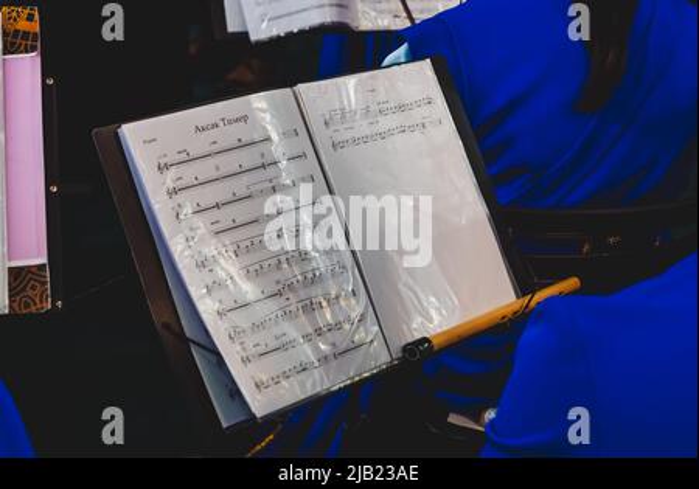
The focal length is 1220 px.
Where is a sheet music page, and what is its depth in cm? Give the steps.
Position in the image: (233, 255)
Edge pixels: (193, 109), (323, 391)
Apparent size = sqrt((323 - 193)^2 + (391 - 109)^2) = 311 px
True size: about 31.8 cm
Depth = focal length * true size / apparent size = 1220 * 31.8 / 311 = 124.7 cm
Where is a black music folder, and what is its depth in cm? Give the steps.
Position in the image: (308, 233)
Edge pixels: (140, 270), (491, 193)
Apparent size = sqrt((491 - 140)^2 + (270 - 193)^2) = 359 px
True size: about 37.5 cm
Depth = focal length * true size / apparent size = 1220 * 37.5 / 359 = 127.4 cm
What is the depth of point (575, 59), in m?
1.333
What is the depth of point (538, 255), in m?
1.413
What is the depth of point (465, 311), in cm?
132.8
